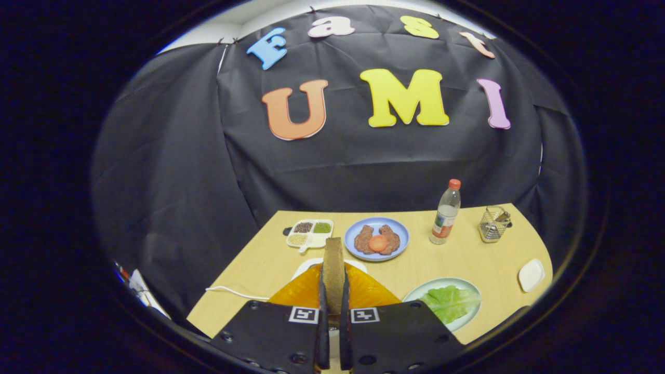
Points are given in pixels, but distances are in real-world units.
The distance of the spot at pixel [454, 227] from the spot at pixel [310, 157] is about 70.0 cm.
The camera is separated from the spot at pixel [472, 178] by 63.1 cm.
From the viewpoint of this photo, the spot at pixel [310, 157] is 75.3 cm away.
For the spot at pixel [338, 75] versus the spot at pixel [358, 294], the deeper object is the spot at pixel [338, 75].
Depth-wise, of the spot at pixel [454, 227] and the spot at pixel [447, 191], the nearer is the spot at pixel [447, 191].
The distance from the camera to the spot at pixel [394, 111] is 61.3 cm.
